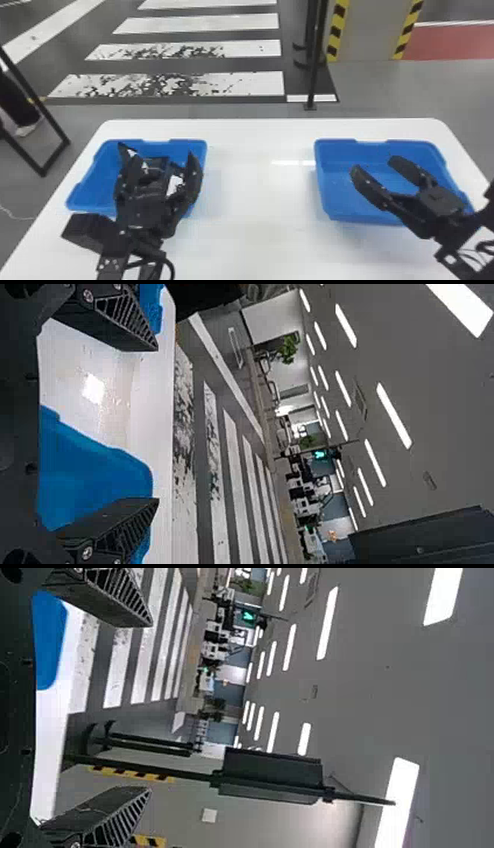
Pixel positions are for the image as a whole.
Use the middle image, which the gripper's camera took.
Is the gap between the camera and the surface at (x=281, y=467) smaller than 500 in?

yes

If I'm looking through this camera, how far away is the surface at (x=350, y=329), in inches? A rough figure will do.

210 in

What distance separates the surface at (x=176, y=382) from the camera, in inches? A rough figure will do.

101 in

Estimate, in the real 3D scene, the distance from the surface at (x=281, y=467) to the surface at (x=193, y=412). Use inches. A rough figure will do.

183 in

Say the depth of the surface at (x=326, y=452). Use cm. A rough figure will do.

690 cm

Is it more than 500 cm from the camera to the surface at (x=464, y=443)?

no

